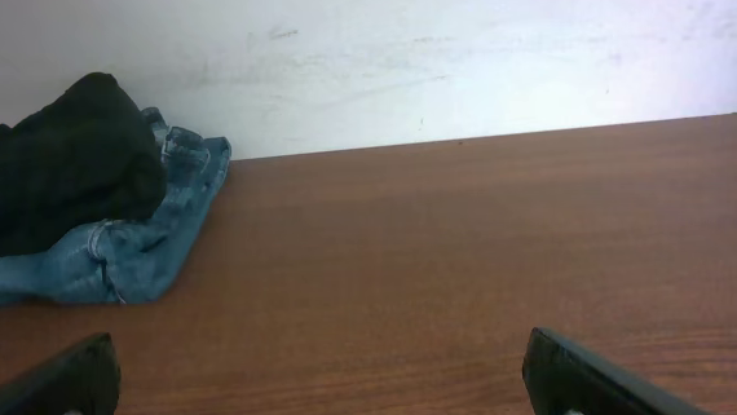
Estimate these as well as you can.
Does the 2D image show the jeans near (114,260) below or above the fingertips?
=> above
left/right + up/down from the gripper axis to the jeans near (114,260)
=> 0.17 m to the left; 0.12 m down
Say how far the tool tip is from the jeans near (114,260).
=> 0.30 m
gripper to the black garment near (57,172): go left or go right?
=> left
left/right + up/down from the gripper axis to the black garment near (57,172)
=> 0.25 m to the left; 0.07 m down
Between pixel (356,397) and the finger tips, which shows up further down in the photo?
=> pixel (356,397)
